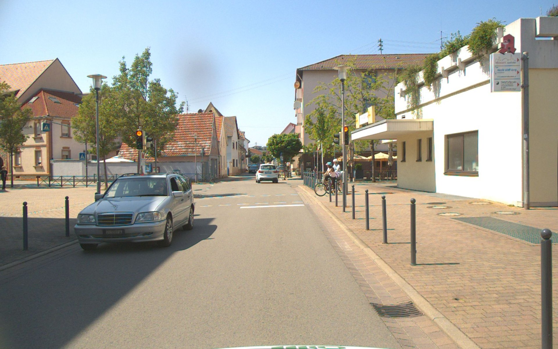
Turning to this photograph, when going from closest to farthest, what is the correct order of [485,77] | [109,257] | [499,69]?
[109,257] → [499,69] → [485,77]

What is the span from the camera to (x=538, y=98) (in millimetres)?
13861

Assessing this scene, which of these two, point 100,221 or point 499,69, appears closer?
point 100,221

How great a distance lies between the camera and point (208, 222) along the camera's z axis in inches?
529

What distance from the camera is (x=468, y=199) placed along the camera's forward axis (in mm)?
15903

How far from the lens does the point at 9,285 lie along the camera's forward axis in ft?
20.9

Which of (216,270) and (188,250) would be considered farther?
(188,250)

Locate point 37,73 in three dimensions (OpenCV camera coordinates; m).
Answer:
(-32.96, -12.57, 62.87)

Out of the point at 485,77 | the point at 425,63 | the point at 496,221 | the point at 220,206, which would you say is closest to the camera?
the point at 496,221

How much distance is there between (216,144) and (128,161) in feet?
34.5

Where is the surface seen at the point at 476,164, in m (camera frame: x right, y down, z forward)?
(7.06, -0.24, 17.16)

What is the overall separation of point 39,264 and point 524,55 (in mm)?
13364

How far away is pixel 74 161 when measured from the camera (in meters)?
52.4

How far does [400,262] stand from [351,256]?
1104 mm

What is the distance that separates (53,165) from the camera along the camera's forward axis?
54297 millimetres

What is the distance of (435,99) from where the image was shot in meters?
20.3

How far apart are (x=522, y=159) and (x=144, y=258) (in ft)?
37.0

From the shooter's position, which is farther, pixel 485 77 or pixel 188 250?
pixel 485 77

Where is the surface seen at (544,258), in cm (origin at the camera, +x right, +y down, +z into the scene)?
(400, 126, 719)

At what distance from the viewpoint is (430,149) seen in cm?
2134

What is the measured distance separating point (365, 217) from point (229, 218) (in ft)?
13.5

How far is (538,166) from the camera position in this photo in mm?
13906

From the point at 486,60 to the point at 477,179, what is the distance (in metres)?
3.95
